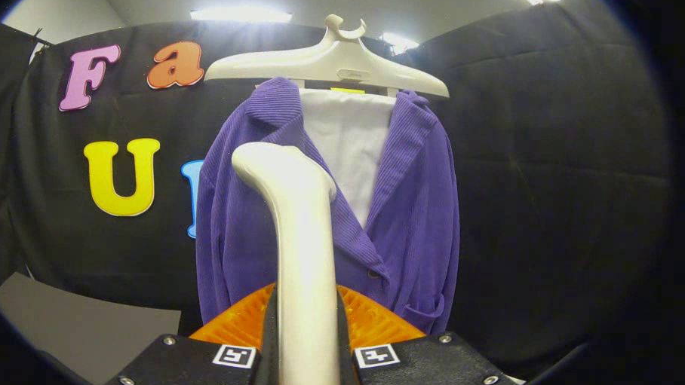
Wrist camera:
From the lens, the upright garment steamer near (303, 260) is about 117 mm away.
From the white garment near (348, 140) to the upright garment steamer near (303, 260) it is 213 mm.
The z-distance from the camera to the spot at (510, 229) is 601 mm.
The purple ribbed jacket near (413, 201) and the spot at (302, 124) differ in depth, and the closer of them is the spot at (302, 124).
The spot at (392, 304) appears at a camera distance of 313 mm.
